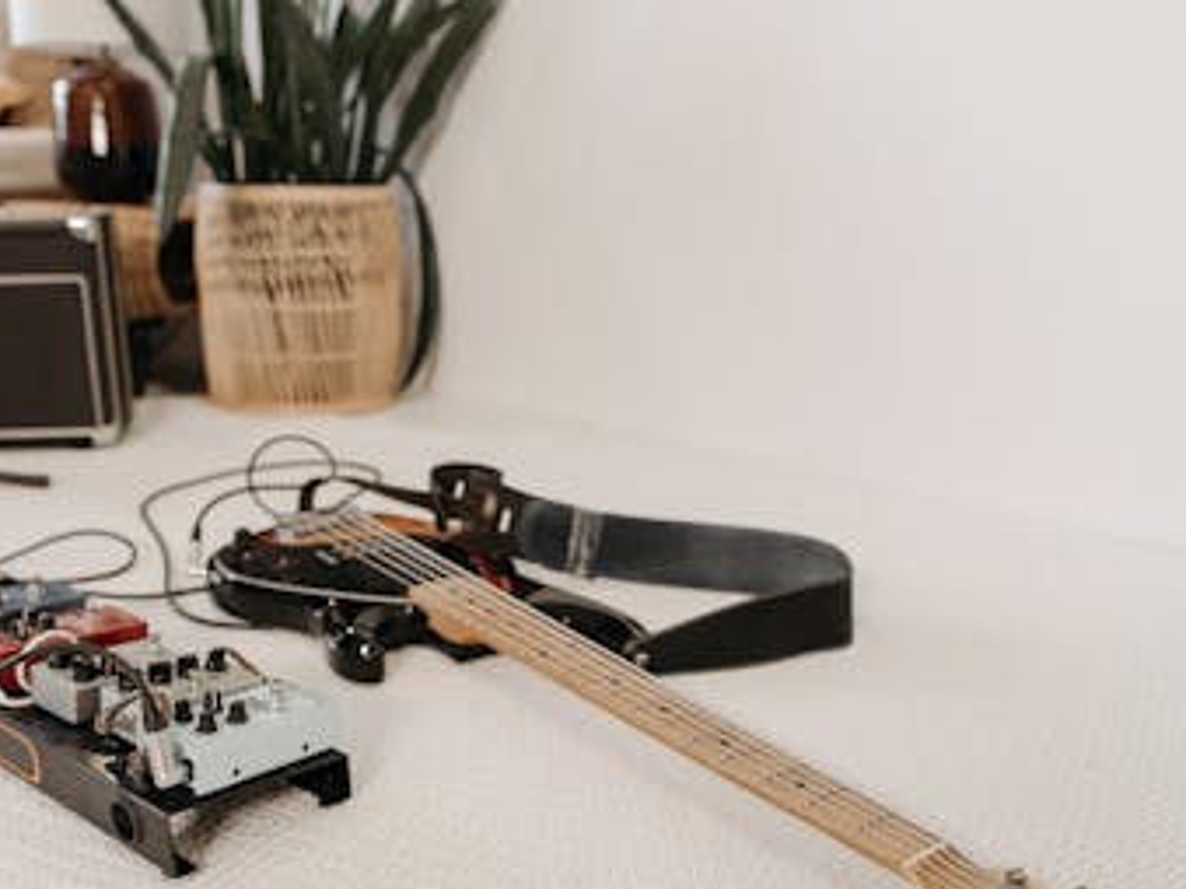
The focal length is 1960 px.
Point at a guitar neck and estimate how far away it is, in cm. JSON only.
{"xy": [680, 719], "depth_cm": 166.2}
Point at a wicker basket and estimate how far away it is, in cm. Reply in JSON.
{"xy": [302, 295], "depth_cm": 295.4}
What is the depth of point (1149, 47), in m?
2.27
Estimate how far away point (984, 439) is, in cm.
253.5
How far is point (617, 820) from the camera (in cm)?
167.9
